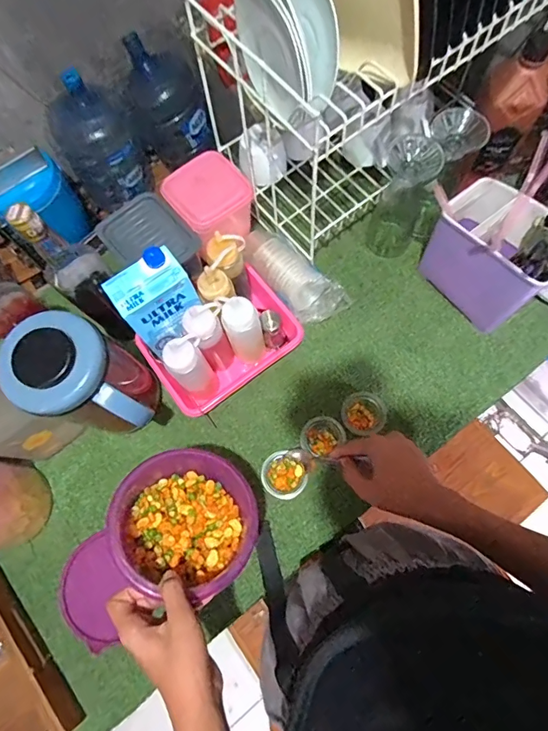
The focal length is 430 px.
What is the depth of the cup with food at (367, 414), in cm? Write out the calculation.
Opposite edges: (340, 412), (387, 412)
Physical size ≈ 6.9 cm
Apparent size = 387 − 340 = 47 px
Depth = focal length × physical size ÷ apparent size = 430 × 6.9 ÷ 47 = 63.1 cm
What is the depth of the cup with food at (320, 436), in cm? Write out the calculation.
Opposite edges: (299, 437), (347, 437)
Physical size ≈ 6.9 cm
Apparent size = 347 − 299 = 48 px
Depth = focal length × physical size ÷ apparent size = 430 × 6.9 ÷ 48 = 61.8 cm
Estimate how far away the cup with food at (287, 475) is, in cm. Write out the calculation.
Opposite edges: (284, 449), (284, 501)
Physical size ≈ 7.3 cm
Apparent size = 501 − 449 = 52 px
Depth = focal length × physical size ÷ apparent size = 430 × 7.3 ÷ 52 = 60.4 cm
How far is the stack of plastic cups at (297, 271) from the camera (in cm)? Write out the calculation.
Opposite edges: (250, 233), (333, 316)
Physical size ≈ 18.9 cm
Apparent size = √((333 − 250)² + (316 − 233)²) = 117 px
Depth = focal length × physical size ÷ apparent size = 430 × 18.9 ÷ 117 = 69.5 cm
